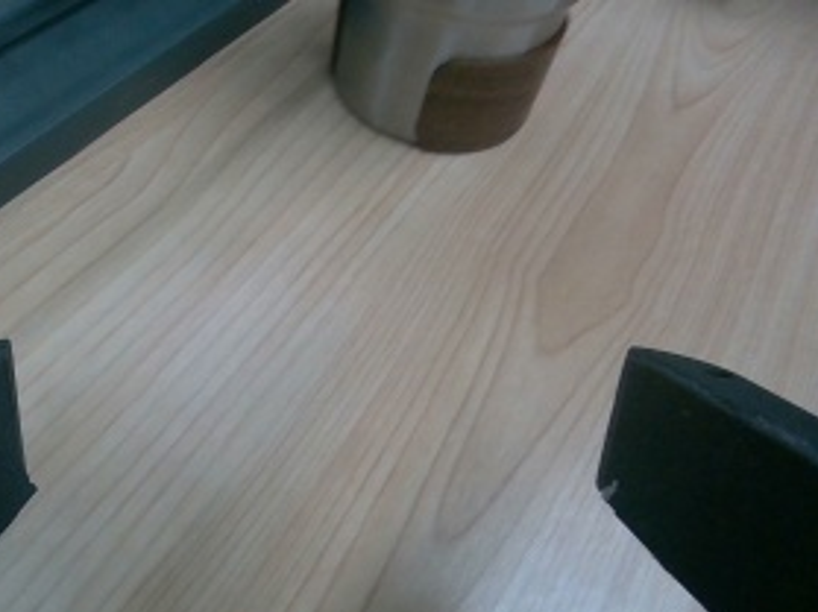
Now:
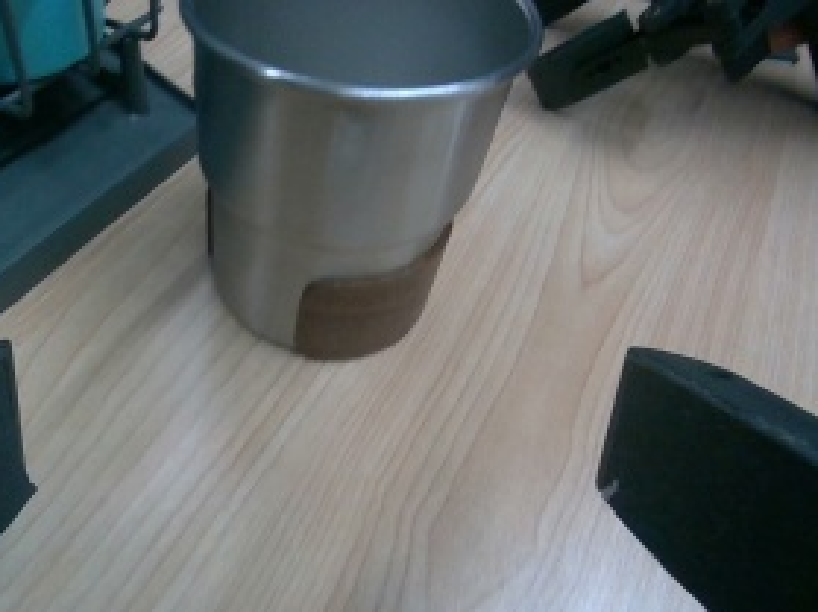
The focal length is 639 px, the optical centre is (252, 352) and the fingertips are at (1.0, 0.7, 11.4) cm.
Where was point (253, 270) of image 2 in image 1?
[385, 54]
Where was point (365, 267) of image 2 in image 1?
[490, 47]
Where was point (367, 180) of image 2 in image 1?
out of view
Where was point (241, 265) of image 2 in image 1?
[373, 52]
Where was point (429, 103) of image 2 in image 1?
out of view
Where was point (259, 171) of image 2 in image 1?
out of view
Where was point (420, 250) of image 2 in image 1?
[538, 39]
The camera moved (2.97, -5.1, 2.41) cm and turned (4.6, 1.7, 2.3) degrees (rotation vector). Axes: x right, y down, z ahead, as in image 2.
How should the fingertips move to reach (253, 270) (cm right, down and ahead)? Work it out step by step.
Match in image 1: (385, 54)
Lens distortion: small
With the camera's turn undone = (385, 54) rotated by (-4.6, -1.7, -2.3) degrees = (351, 111)
Disparity in y = 111 - 270 = -159 px
Pixels from centre = 111 - 352 = -241 px
Depth = (focal length · move down - pixels from centre · move ahead) / disparity = (639 · (-5.1) - (-241) · 2.41) / (-159) = (-3258.9 - (-580.81)) / (-159) = -2678.09 / (-159) = 16.8 cm
Right of the camera = (x - centre x) · depth / focal length = (253 - 252) · 16.8 / 639 = 0.0 cm
Down from the camera = (y - centre y) · depth / focal length = (270 - 352) · 16.8 / 639 = -2.2 cm
Offset = (right, down, depth) - fingertips = (0.0, -2.2, 16.8) - (1.0, 0.7, 11.4) = (-1.0, -2.9, 5.4) cm
If I closed now, would that point be between the fingertips? no
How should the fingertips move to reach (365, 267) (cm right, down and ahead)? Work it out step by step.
Match in image 1: (490, 47)
Lens distortion: small
With the camera's turn undone = (490, 47) rotated by (-4.6, -1.7, -2.3) degrees = (450, 102)
Disparity in y = 102 - 267 = -165 px
Pixels from centre = 102 - 352 = -250 px
Depth = (focal length · move down - pixels from centre · move ahead) / disparity = (639 · (-5.1) - (-250) · 2.41) / (-165) = (-3258.9 - (-602.5)) / (-165) = -2656.4 / (-165) = 16.1 cm
Right of the camera = (x - centre x) · depth / focal length = (365 - 252) · 16.1 / 639 = 2.8 cm
Down from the camera = (y - centre y) · depth / focal length = (267 - 352) · 16.1 / 639 = -2.1 cm
Offset = (right, down, depth) - fingertips = (2.8, -2.1, 16.1) - (1.0, 0.7, 11.4) = (1.8, -2.8, 4.7) cm
If I closed now, would that point be between the fingertips? no
